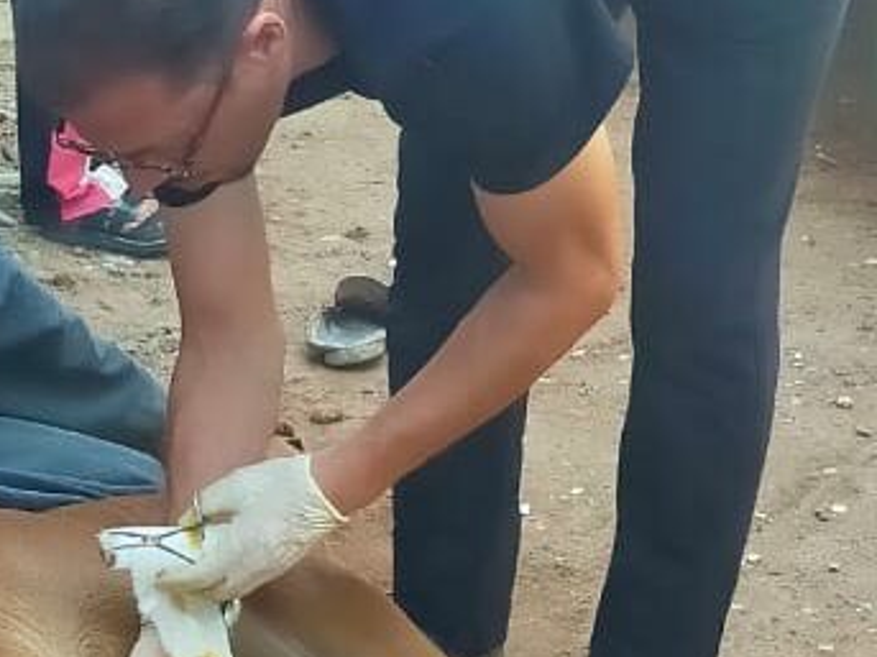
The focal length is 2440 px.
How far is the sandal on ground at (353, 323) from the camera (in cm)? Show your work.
Edge pixels: (348, 276), (348, 371)
True span: about 19.1 cm
Apparent span = 371 - 276 = 95 px
Depth = focal length * true span / apparent span = 2440 * 19.1 / 95 = 490.6 cm
